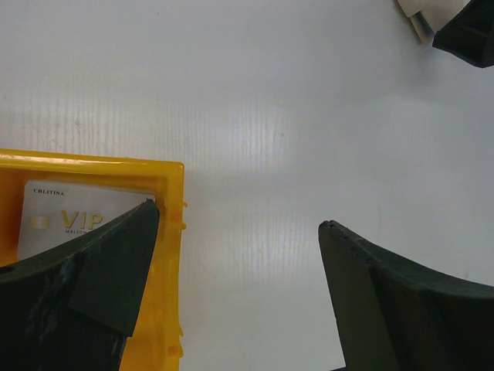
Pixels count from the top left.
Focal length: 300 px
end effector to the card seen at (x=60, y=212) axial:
44 mm
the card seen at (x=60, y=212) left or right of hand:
Left
